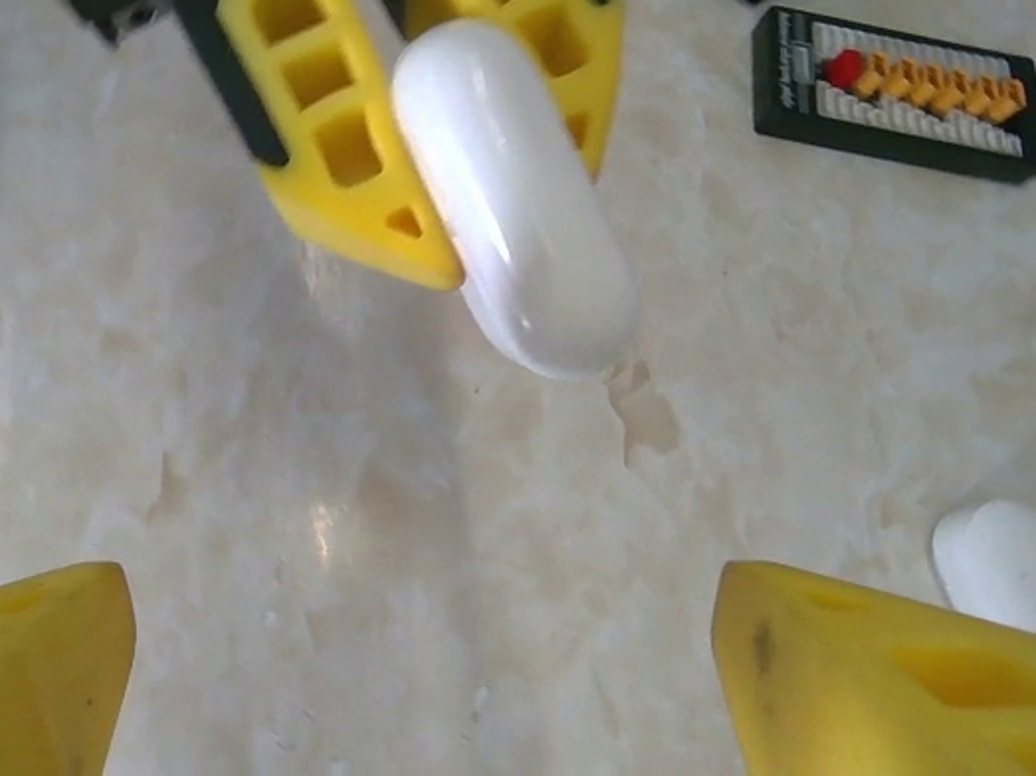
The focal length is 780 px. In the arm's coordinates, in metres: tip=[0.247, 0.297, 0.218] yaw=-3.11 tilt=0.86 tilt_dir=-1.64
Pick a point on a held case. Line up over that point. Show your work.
Held case: at (519, 222)
Going straight down, the gripper lands at: (352, 627)
Gap right in the picture ~ 0.014 m
Gap up in the picture ~ 0.052 m
Picture right, in the arm's axes = (cos(yaw), sin(yaw)) = (cos(-3.11), sin(-3.11)) = (-1.000, -0.032)
Picture up, in the arm's axes = (-sin(yaw), cos(yaw)) = (0.032, -1.000)
Move = gap right * picture right + gap up * picture up = 0.014 * (-1.000, -0.032) + 0.052 * (0.032, -1.000) = (-0.012, -0.052) m
Goal = tip + move = (0.247, 0.297) + (-0.012, -0.052) = (0.235, 0.245) m
Distance to move = sqrt((-0.012)**2 + (-0.052)**2) = 0.053 m
Already lined up (within 0.02 m)? 0.053 >= 0.02, so no
